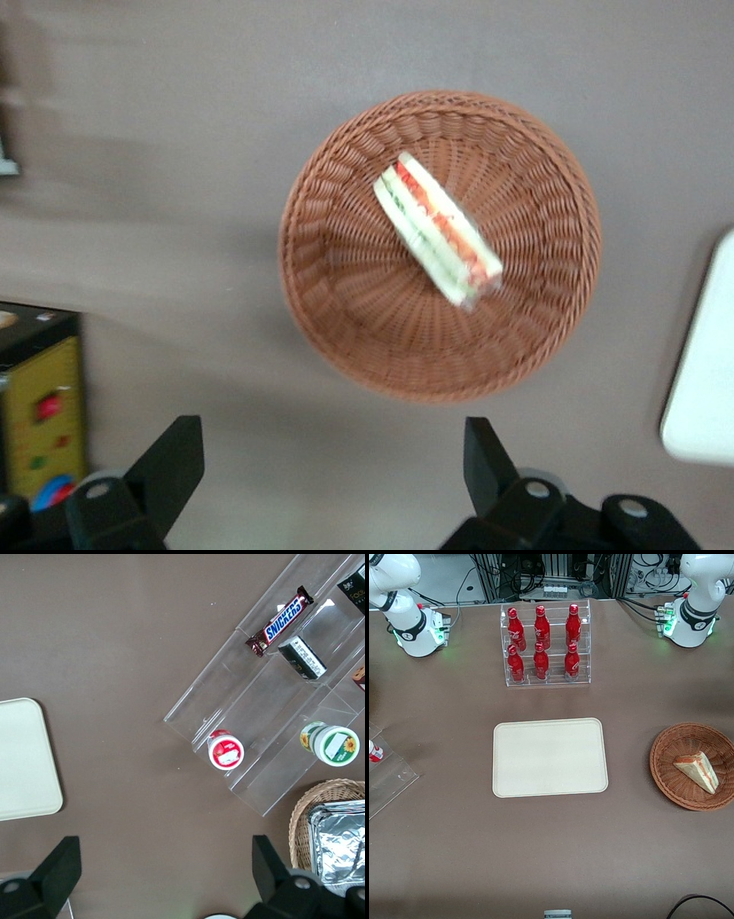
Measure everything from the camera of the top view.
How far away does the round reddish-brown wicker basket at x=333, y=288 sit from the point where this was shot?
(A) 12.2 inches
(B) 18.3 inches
B
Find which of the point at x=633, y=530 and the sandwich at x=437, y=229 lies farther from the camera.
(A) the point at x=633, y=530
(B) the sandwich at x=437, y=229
B
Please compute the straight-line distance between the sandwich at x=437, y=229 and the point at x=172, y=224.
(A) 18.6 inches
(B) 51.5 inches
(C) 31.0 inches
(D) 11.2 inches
D
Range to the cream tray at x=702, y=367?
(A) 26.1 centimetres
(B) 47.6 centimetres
B
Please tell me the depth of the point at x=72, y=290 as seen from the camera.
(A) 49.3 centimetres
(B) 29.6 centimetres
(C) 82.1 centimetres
A
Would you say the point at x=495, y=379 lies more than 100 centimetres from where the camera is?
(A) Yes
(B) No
B
